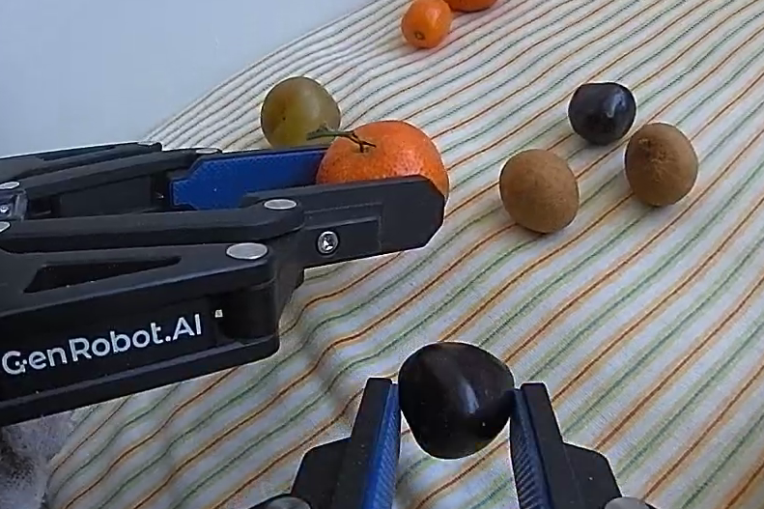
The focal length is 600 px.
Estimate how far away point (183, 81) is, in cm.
29.1
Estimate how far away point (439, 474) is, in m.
0.151
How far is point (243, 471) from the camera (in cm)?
16.1
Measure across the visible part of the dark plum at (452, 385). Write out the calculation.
Real size ≈ 2.4 cm
Edges: (430, 344), (484, 446)
Apparent size = √((484 - 430)² + (446 - 344)²) = 115 px
